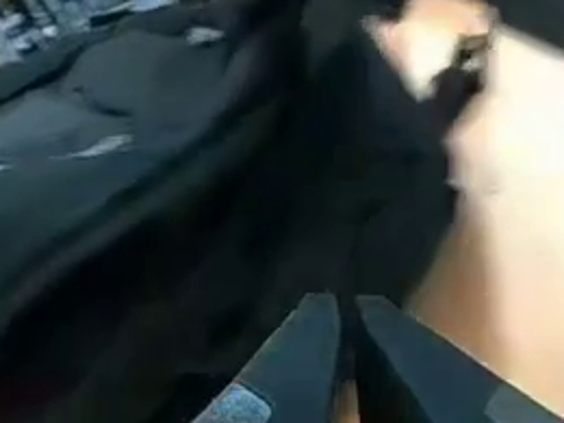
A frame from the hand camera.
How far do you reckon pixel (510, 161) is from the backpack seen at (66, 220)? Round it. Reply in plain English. They're about 22 cm apart.
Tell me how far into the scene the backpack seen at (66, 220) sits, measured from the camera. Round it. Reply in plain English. The camera is 21 cm from the backpack seen at (66, 220).
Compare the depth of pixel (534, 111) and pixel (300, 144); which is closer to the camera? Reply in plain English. Should be pixel (300, 144).
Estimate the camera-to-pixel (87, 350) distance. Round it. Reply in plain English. It's about 21 cm away.
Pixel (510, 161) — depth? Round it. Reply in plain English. 33 cm or so.
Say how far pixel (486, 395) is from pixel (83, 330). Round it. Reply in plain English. Approximately 17 cm.
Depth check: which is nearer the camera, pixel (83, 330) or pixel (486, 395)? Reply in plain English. pixel (486, 395)
